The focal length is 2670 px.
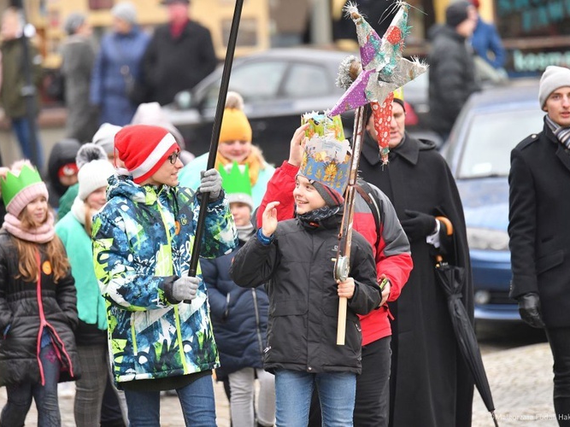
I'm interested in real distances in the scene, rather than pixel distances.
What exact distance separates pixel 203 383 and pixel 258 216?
3.04 feet

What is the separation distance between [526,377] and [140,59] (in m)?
16.0

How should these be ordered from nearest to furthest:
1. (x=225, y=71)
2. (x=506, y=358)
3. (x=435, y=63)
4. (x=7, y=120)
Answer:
(x=225, y=71), (x=506, y=358), (x=435, y=63), (x=7, y=120)

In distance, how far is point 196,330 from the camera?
10912 millimetres

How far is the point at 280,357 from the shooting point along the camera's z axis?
10836mm

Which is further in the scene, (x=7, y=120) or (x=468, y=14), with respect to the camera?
(x=7, y=120)

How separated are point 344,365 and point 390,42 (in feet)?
4.37

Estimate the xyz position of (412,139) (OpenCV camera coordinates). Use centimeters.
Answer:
(64, -37, 1332)

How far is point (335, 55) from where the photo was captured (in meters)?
31.5

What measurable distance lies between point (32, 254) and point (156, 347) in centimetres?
273

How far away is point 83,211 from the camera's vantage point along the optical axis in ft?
46.8

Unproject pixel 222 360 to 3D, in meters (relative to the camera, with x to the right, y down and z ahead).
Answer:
(-0.32, 0.76, 13.80)

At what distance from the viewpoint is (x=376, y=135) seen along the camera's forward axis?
12.1 meters

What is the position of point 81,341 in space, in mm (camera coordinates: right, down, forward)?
(-1083, 681, 14221)

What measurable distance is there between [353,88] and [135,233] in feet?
3.52

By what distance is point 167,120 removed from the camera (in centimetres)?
1840

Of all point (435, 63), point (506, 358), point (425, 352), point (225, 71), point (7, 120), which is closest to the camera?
point (225, 71)

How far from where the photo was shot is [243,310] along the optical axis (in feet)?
45.2

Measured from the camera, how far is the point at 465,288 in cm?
1347

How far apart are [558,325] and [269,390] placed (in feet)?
5.67

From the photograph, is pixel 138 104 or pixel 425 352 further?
pixel 138 104

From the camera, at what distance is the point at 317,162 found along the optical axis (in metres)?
11.0

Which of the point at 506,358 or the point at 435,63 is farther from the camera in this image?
the point at 435,63
